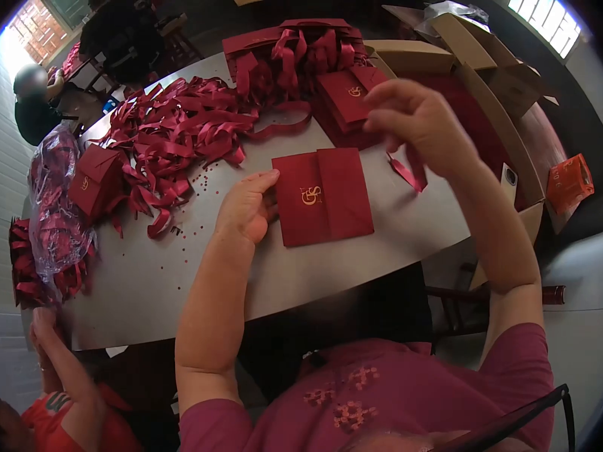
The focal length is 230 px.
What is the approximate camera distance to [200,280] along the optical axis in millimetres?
267

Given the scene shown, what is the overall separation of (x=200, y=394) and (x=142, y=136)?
499mm

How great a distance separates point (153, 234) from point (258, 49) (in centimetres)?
39.0

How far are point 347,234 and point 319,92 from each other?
275 millimetres

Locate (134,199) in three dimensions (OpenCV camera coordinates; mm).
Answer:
(-329, -59, 370)

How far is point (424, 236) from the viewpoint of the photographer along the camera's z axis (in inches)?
13.35

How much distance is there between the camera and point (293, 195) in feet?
1.11

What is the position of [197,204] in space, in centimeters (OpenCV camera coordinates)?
(-18.4, -4.0, 38.3)

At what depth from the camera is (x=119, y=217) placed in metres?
0.39

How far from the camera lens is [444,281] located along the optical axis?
100.7 centimetres

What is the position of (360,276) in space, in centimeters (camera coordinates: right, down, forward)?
(9.0, 7.6, 33.8)

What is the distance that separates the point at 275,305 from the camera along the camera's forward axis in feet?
1.11

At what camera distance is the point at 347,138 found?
0.38m

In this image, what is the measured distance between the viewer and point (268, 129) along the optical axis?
1.347 ft

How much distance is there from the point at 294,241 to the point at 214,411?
0.26 meters

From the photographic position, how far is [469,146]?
18.2 centimetres

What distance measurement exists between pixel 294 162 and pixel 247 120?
164mm
